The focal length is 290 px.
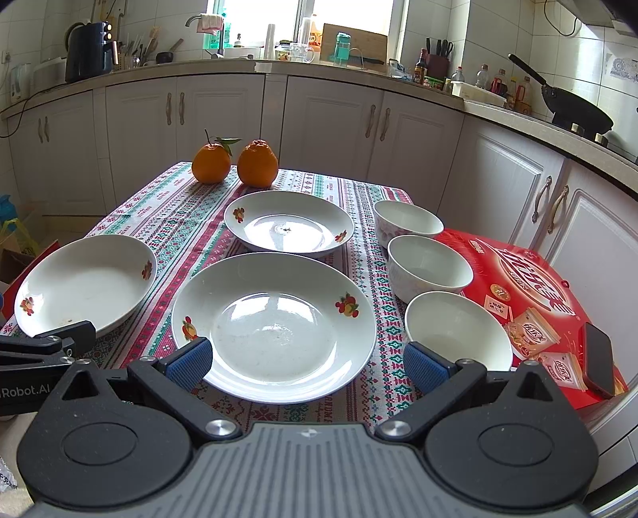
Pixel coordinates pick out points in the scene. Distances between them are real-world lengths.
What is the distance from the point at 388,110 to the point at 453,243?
2.600 feet

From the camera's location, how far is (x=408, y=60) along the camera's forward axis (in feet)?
4.10

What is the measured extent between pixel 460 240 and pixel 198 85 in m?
1.09

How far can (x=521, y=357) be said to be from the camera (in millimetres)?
299

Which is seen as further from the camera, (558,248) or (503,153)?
(503,153)

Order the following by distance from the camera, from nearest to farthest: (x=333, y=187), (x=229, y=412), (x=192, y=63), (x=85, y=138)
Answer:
(x=229, y=412) → (x=333, y=187) → (x=192, y=63) → (x=85, y=138)

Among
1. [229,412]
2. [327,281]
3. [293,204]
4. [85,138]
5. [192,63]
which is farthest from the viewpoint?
[85,138]

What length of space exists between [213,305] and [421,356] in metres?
0.22

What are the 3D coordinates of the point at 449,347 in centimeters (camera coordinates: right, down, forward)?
(13.8, 7.3, 26.4)

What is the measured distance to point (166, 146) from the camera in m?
1.10

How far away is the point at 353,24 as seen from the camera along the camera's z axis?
1.22m

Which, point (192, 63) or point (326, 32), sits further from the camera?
point (326, 32)

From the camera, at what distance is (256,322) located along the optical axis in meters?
0.28

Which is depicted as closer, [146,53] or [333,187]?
[333,187]

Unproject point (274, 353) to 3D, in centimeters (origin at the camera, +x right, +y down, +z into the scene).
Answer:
(-3.0, 7.0, 25.2)

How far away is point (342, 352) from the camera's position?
0.26m

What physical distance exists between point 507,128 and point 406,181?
0.53 metres

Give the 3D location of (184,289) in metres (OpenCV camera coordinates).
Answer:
(-0.115, 0.015, 0.259)

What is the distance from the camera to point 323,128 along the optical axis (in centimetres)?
108.4

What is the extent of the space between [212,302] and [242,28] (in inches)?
66.50

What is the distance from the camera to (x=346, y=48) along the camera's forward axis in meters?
1.08

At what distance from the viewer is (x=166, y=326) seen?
261 mm

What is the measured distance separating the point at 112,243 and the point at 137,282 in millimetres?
76
